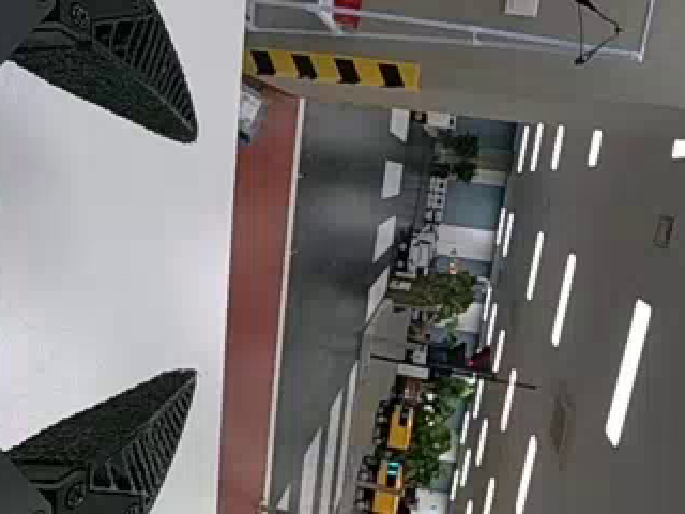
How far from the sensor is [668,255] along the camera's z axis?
3.296 m

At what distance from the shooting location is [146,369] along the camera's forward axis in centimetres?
38.5

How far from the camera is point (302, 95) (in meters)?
2.606

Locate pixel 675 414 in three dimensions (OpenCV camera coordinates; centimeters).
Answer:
(219.2, 104.0, 286.9)

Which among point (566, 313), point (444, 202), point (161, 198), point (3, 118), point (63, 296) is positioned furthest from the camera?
point (444, 202)

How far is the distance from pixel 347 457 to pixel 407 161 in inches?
201.50

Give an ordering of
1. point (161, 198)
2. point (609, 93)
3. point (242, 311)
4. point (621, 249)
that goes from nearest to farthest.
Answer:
point (161, 198), point (609, 93), point (242, 311), point (621, 249)

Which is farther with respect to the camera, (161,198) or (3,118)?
(161,198)

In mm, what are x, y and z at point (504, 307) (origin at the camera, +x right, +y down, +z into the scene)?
(3799, 1183, 10631)

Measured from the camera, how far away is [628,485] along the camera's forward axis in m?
3.354

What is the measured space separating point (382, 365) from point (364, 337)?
2.106m

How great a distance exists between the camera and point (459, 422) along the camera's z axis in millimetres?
12398

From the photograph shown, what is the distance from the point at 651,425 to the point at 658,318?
0.782 m

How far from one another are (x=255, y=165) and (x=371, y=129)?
113.99 inches

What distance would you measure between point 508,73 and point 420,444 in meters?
9.323

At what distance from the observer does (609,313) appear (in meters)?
4.313

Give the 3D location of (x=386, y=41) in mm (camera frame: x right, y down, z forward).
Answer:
(178, -867, 1848)

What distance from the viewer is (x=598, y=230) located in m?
5.028

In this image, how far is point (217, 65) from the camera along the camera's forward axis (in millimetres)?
407

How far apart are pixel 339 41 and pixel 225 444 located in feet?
7.560

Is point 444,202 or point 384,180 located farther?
point 444,202

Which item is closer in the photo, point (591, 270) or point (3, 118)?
point (3, 118)

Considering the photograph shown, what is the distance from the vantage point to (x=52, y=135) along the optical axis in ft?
0.867
